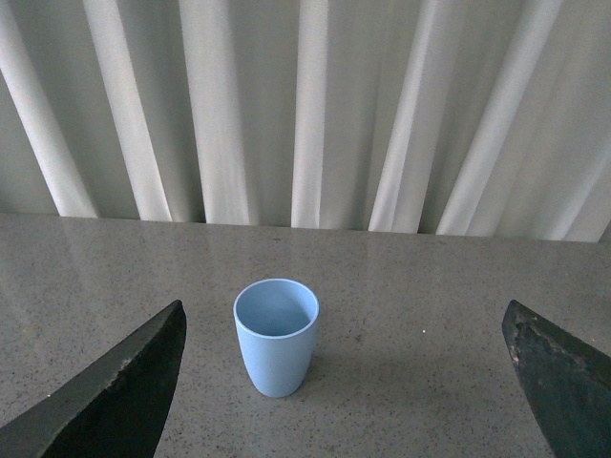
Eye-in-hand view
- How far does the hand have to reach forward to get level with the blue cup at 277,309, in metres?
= 0.230
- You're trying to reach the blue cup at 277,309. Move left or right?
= left
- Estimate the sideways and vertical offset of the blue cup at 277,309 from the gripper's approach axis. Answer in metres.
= left: 0.037 / down: 0.199
